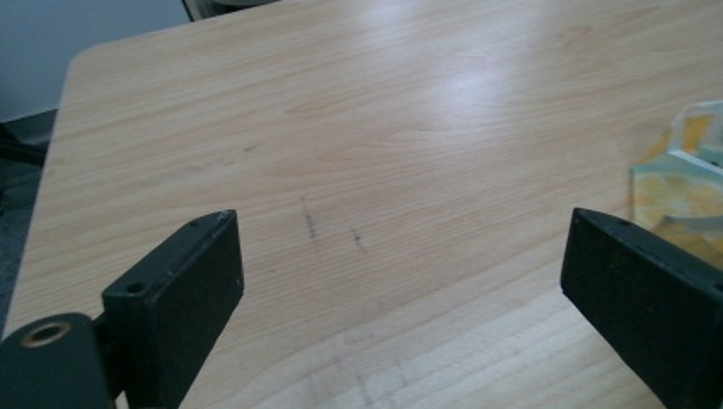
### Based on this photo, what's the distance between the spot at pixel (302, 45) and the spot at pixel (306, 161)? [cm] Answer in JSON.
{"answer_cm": 14.3}

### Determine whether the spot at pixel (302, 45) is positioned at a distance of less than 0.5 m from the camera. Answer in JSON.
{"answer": true}

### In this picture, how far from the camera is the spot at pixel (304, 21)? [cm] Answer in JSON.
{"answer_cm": 34.5}

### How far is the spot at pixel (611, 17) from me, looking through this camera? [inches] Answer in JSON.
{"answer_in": 12.1}

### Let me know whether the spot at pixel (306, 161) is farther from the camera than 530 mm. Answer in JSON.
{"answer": false}

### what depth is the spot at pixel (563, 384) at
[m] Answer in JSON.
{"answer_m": 0.141}

